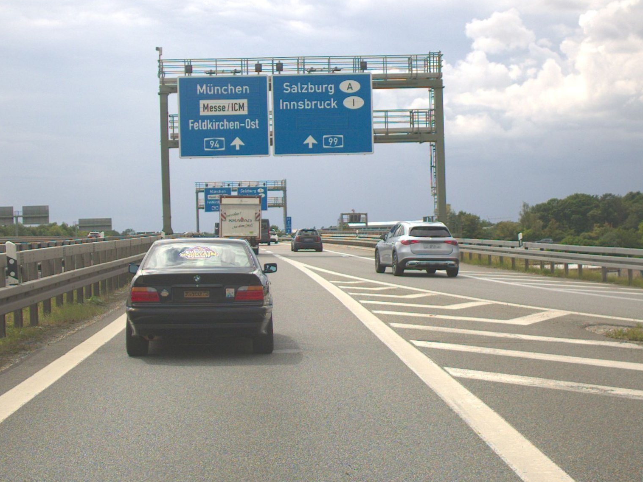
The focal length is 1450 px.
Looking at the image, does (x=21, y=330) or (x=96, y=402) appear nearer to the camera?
(x=96, y=402)

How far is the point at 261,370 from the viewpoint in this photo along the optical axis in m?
15.2

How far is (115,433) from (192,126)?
65767mm

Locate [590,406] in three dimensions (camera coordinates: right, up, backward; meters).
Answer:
(2.23, -1.36, -12.15)

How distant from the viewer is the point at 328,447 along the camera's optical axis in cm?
1004

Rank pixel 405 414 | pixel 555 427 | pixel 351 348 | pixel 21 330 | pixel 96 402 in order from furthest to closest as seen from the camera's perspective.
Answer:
pixel 21 330 > pixel 351 348 > pixel 96 402 > pixel 405 414 > pixel 555 427

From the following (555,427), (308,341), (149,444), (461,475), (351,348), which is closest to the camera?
(461,475)

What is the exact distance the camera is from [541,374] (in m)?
14.6

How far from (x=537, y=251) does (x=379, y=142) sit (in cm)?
2867

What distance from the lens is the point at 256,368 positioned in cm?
1537

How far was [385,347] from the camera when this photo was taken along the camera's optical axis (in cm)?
1787

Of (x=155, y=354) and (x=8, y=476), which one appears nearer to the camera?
(x=8, y=476)

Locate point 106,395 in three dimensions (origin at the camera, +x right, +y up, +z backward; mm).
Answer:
(-1936, -1384, -13043)

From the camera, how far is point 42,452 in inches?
387

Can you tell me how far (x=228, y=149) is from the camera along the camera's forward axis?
2994 inches

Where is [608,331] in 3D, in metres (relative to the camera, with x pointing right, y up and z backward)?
(4.14, -1.29, -21.08)

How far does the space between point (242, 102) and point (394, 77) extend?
8.21 m

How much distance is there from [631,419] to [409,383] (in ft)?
10.3

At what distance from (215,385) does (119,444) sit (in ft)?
12.3

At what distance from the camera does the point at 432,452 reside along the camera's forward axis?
9.84m

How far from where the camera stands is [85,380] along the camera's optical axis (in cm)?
1441

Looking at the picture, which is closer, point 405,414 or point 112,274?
point 405,414

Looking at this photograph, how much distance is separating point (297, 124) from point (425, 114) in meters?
6.78
